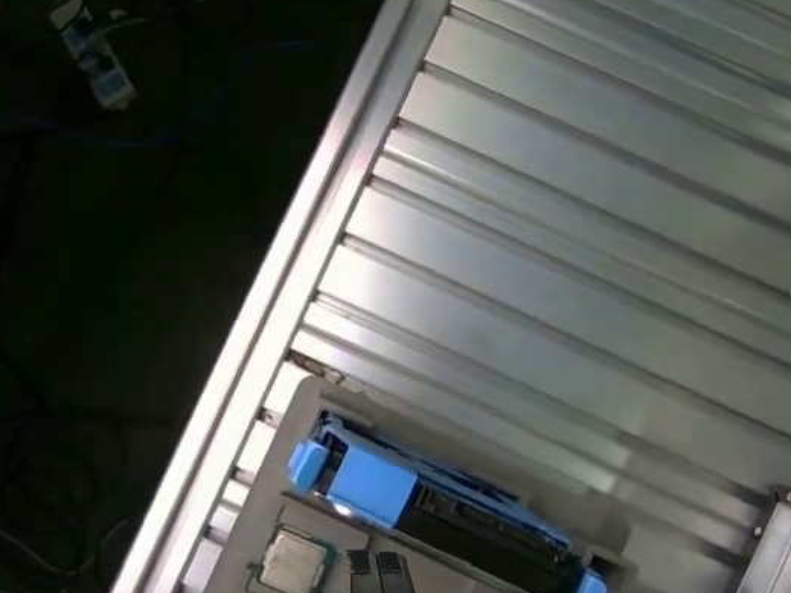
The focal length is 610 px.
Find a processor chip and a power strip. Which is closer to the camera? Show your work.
Processor chip: at (293, 561), depth ≈ 34.7 cm
Power strip: at (84, 40), depth ≈ 118.4 cm
Comparison: 34.7 < 118.4
Closer: processor chip
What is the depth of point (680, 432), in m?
0.365
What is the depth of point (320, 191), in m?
0.373
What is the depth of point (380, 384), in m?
0.370
